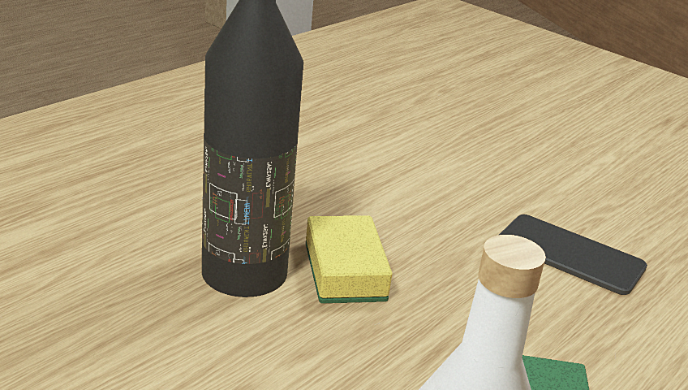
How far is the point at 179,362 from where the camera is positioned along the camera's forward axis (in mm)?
782

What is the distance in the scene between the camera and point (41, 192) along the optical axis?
100.4cm

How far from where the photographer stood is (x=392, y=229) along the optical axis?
1.01 m

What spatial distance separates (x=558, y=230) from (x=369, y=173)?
0.24m

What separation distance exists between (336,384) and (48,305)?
284 mm

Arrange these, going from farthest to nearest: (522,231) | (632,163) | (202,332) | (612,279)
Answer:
1. (632,163)
2. (522,231)
3. (612,279)
4. (202,332)

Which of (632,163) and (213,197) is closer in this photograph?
(213,197)

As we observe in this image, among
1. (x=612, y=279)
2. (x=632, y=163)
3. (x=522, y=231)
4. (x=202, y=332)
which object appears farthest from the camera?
(x=632, y=163)

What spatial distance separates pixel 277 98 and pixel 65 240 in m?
0.31

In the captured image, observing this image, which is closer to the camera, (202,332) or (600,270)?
(202,332)

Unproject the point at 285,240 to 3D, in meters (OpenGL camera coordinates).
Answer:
(-0.058, -0.044, -0.867)

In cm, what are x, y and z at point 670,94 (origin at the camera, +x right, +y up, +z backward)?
(53.3, 16.4, -144.5)

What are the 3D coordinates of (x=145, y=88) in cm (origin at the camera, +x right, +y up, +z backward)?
(-28.5, 15.2, -127.0)

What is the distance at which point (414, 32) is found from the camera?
158.8 cm

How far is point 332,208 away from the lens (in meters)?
1.03

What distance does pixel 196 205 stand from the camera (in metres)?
1.01

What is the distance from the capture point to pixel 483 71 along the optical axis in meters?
1.45

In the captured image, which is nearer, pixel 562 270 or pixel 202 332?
pixel 202 332

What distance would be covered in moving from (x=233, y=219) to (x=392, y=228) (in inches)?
9.46

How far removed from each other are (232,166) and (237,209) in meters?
0.04

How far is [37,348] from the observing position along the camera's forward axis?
78.1 centimetres

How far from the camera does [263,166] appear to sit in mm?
801

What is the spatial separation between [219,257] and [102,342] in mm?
134
